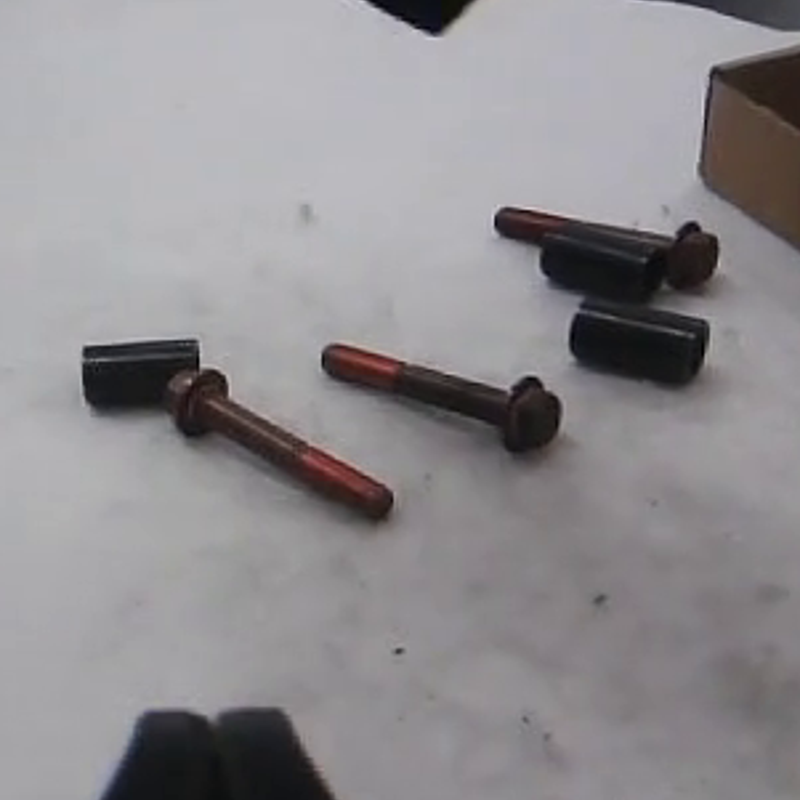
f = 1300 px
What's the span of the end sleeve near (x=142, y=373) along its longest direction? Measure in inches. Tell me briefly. End to end, the end sleeve near (x=142, y=373) spans about 1.3 inches.
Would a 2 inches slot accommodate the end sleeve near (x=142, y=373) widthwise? yes
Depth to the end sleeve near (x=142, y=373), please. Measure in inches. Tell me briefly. In camera coordinates, the end sleeve near (x=142, y=373) has a depth of 14.9 inches.
